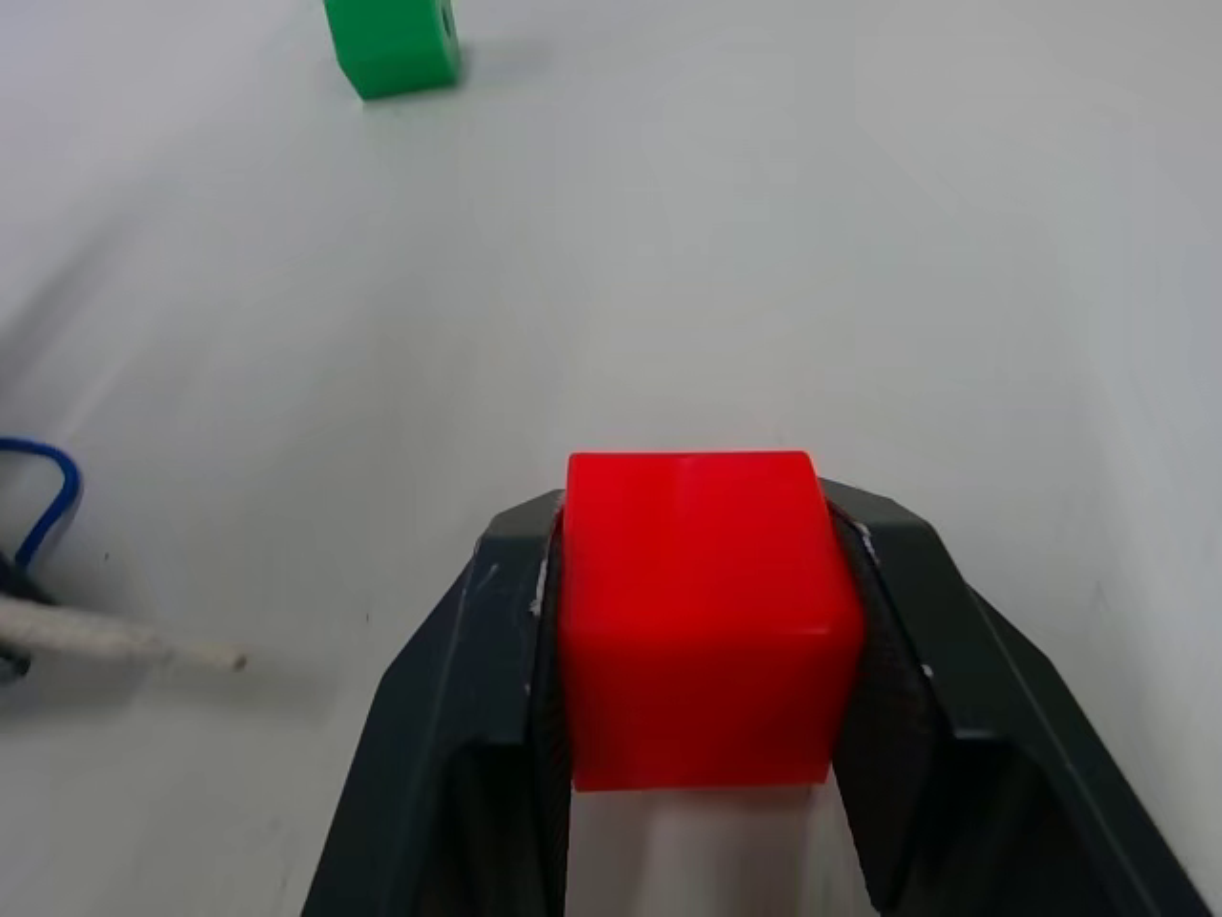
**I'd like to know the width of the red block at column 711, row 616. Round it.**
The red block at column 711, row 616 has a width of 3 centimeters.

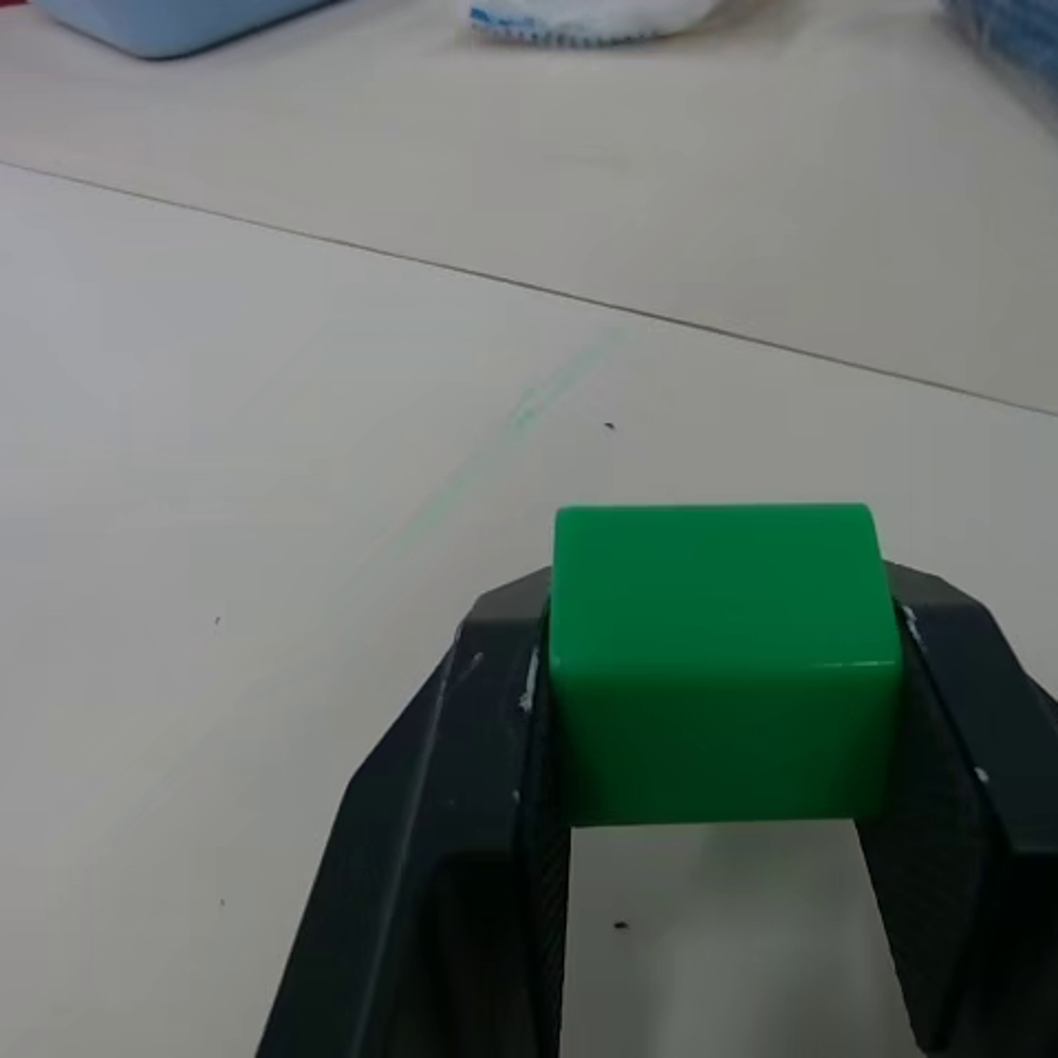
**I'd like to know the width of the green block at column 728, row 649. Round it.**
The green block at column 728, row 649 has a width of 3 centimeters.

